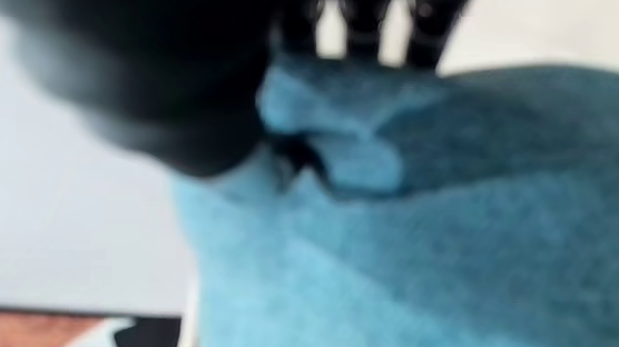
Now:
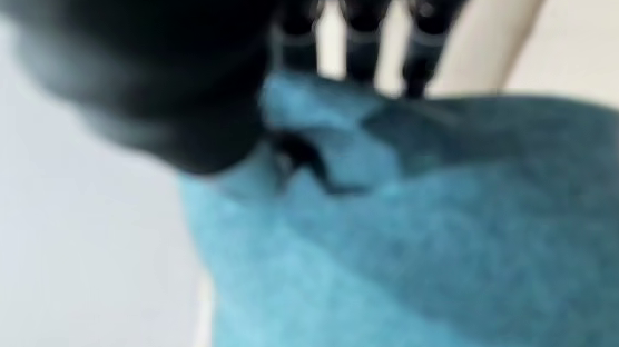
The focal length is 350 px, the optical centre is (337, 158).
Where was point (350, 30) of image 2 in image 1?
on the gripper
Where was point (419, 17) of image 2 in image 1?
on the gripper
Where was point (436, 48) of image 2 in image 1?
on the gripper
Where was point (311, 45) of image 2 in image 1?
on the gripper
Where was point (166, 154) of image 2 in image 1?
on the gripper
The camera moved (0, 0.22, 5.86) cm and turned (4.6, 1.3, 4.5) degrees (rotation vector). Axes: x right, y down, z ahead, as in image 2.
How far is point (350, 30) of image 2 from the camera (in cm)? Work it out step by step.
In image 1: it moves with the camera, so can't triangulate
Depth by eye ≈ 11.5 cm
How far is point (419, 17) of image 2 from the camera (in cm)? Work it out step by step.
In image 1: it moves with the camera, so can't triangulate
Depth by eye ≈ 11.3 cm
